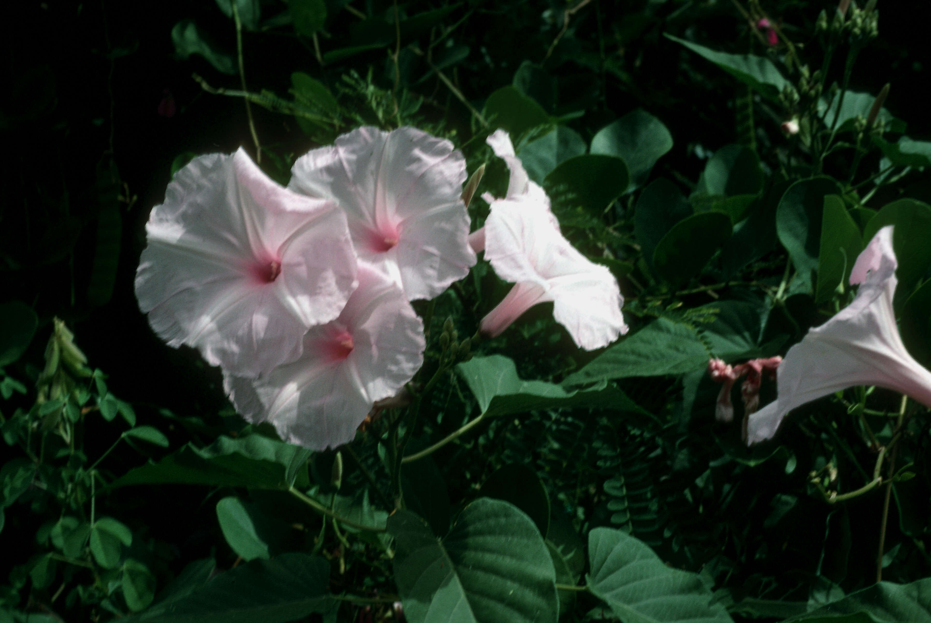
the vine stem at x=889, y=493 / the green stem at x=330, y=512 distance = 215 millimeters
the point at x=241, y=388 / the broad green leaf at x=251, y=593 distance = 77 millimeters
the point at x=835, y=518 / the point at x=312, y=432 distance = 211 millimeters
greater camera distance (the point at x=312, y=432, the green stem at x=330, y=512) = the green stem at x=330, y=512
the vine stem at x=889, y=493 camera distance = 369 millimeters
camera-to-broad green leaf at x=251, y=593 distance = 332 millimeters
farther from lens, the point at x=835, y=518 or the point at x=241, y=388 = the point at x=835, y=518
measured depth of the point at x=620, y=492 = 376 millimeters
